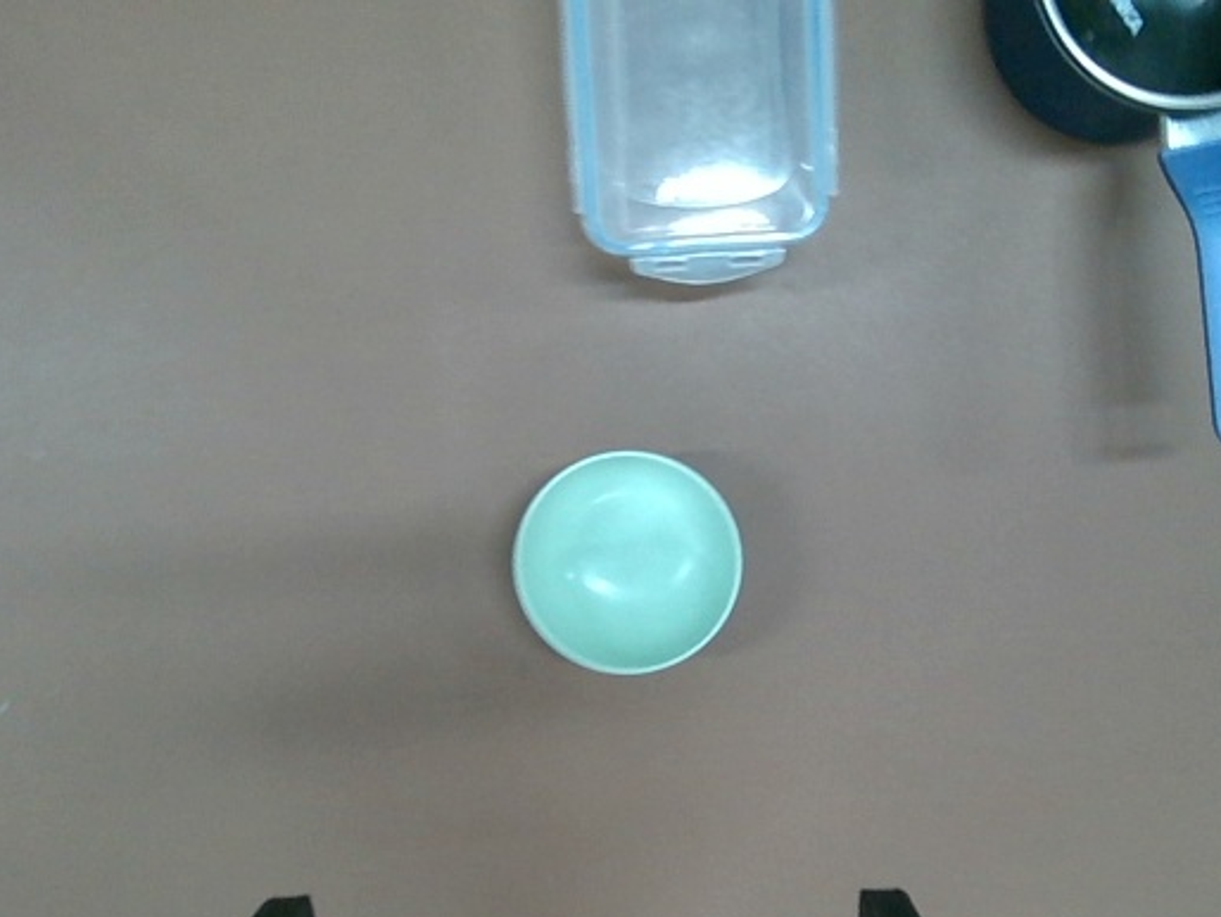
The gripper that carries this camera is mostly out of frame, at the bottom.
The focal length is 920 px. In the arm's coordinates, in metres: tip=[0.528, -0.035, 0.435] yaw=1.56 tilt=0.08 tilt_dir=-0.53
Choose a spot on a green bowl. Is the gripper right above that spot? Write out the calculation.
Green bowl: pixel (625, 557)
Where the gripper would land: (651, 546)
Gap right in the picture ≈ -0.016 m
Gap up in the picture ≈ -0.006 m
Picture right, in the arm's axes = (cos(yaw), sin(yaw)) = (cos(1.56), sin(1.56)) = (0.011, 1.000)
Picture up, in the arm's axes = (-sin(yaw), cos(yaw)) = (-1.000, 0.011)
Move = gap right * picture right + gap up * picture up = -0.016 * (0.011, 1.000) + (-0.006) * (-1.000, 0.011) = (0.006, -0.016) m
Target = tip + move = (0.528, -0.035) + (0.006, -0.016) = (0.534, -0.051) m
Distance to move = sqrt(0.006^2 + (-0.016)^2) = 0.017 m
Lined up (within 0.02 m)? 0.017 < 0.02, so yes
